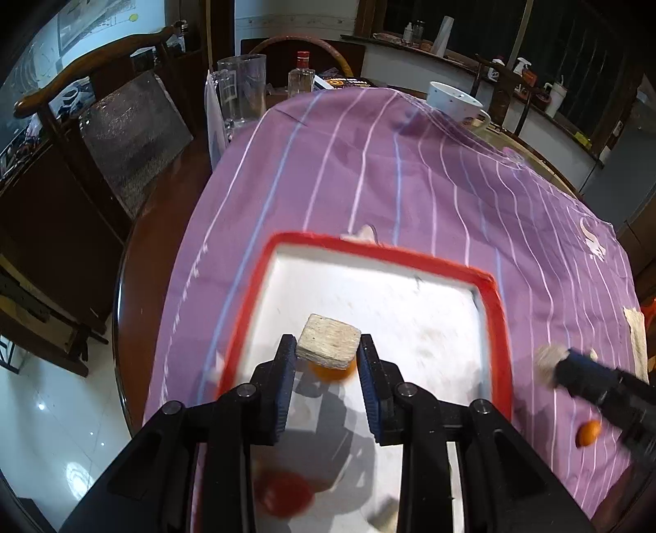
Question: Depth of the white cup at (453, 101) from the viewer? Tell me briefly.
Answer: Maybe 29.4 centimetres.

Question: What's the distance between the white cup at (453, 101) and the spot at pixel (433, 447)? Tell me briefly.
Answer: Roughly 44.2 centimetres in a straight line.

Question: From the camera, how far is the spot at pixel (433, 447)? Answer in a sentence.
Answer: The spot at pixel (433, 447) sits about 5.1 centimetres away.

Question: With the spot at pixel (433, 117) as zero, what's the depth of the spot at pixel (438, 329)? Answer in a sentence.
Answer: That's about -12.4 centimetres.

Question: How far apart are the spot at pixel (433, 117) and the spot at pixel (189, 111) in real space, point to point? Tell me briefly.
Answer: About 64.0 centimetres.

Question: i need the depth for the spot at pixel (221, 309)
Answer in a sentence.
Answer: It's roughly 18.6 centimetres from the lens.

